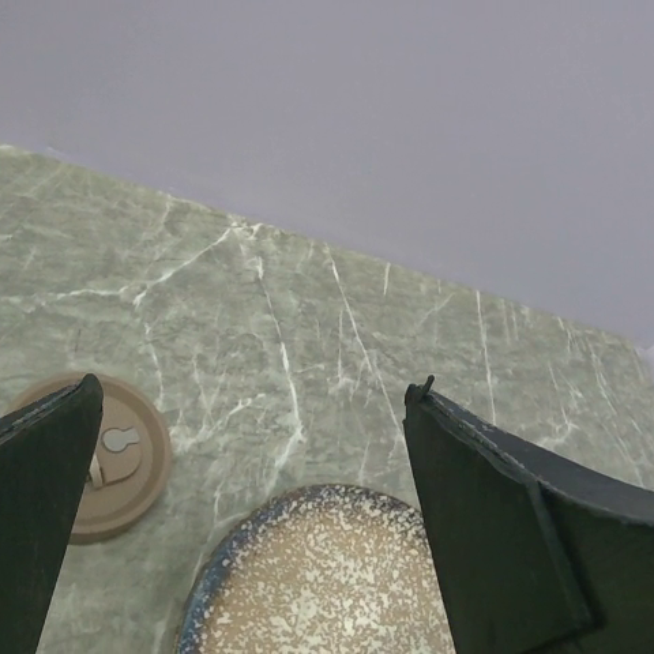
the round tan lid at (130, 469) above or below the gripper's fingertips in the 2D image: Below
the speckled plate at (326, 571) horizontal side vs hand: Right
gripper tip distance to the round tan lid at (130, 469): 10 inches
